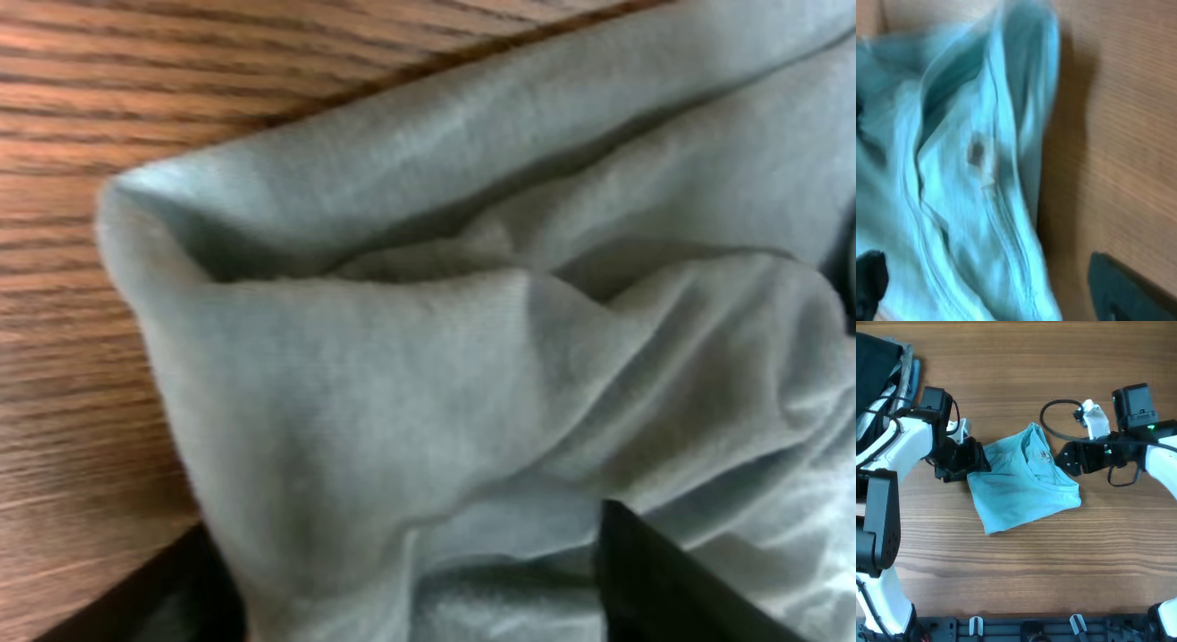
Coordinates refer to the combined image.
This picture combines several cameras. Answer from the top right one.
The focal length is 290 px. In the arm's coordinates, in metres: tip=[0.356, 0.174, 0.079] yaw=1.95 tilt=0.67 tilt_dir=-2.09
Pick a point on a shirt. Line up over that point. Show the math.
Shirt: at (937, 178)
Going straight down, the gripper lands at: (1053, 228)
Gap right in the picture ≈ -0.063 m
Gap up in the picture ≈ 0.029 m
Picture right, in the arm's axes = (cos(yaw), sin(yaw)) = (cos(1.95), sin(1.95)) = (-0.370, 0.929)
Picture up, in the arm's axes = (-sin(yaw), cos(yaw)) = (-0.929, -0.370)
Move = gap right * picture right + gap up * picture up = -0.063 * (-0.370, 0.929) + 0.029 * (-0.929, -0.370) = (-0.004, -0.069) m
Target = tip + move = (0.356, 0.174) + (-0.004, -0.069) = (0.352, 0.105) m
Length of the move = sqrt((-0.004)^2 + (-0.069)^2) = 0.069 m
Lined up already (within 0.02 m)? 0.069 >= 0.02, so no
